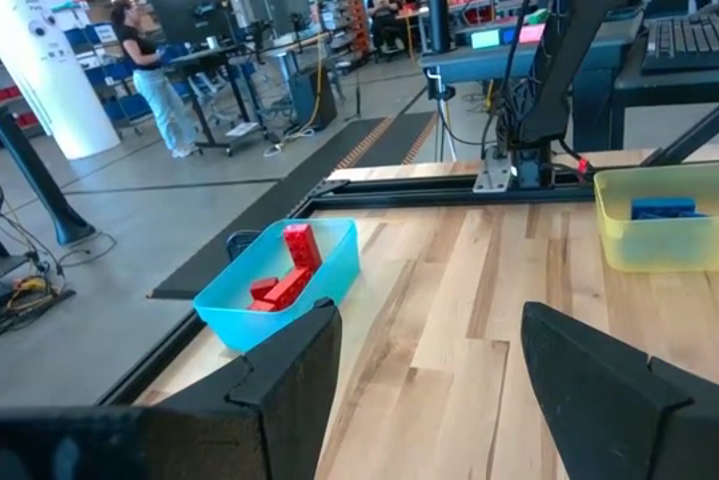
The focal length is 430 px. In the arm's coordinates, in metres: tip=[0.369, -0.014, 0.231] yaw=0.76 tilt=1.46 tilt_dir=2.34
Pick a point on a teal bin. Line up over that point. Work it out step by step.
Teal bin: pixel (284, 287)
Spot straight below the gripper: below the picture
Gap right in the picture ~ -0.166 m
Gap up in the picture ~ 0.337 m
Picture right, in the arm's axes = (cos(yaw), sin(yaw)) = (cos(0.76), sin(0.76)) = (0.725, 0.689)
Picture up, in the arm's axes = (-sin(yaw), cos(yaw)) = (-0.689, 0.725)
Move = gap right * picture right + gap up * picture up = -0.166 * (0.725, 0.689) + 0.337 * (-0.689, 0.725) = (-0.353, 0.130) m
Target = tip + move = (0.369, -0.014) + (-0.353, 0.130) = (0.016, 0.116) m
Distance to move = sqrt((-0.353)**2 + 0.130**2) = 0.376 m
Lined up to begin with (within 0.02 m)? 0.376 >= 0.02, so no
